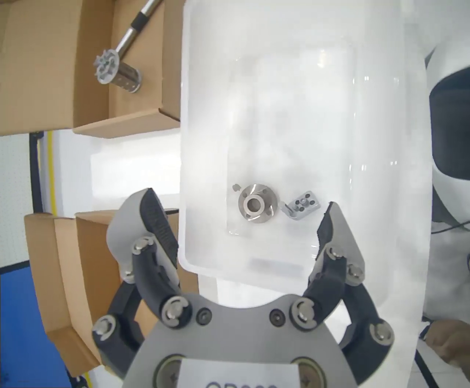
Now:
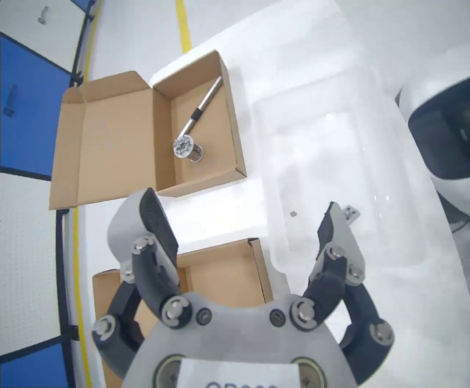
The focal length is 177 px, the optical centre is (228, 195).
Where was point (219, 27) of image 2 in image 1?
out of view
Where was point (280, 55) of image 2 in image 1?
out of view
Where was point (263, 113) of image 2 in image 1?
[229, 31]
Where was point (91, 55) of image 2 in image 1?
out of view
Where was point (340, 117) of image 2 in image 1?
[337, 56]
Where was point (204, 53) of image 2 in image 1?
out of view
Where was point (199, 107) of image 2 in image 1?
[144, 11]
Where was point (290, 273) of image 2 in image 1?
[218, 260]
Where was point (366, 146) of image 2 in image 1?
[360, 113]
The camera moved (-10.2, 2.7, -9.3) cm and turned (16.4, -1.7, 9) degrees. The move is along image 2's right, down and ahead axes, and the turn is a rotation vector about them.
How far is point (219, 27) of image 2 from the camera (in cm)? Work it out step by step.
Same point in image 1: out of view, so can't triangulate
Depth by eye ≈ 119.7 cm
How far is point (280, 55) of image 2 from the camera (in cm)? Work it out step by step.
Same point in image 1: out of view, so can't triangulate
Depth by eye ≈ 39.7 cm
